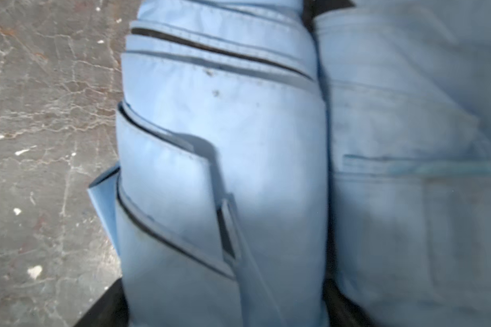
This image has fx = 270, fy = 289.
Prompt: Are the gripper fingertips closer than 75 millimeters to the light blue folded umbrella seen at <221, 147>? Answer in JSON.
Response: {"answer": true}

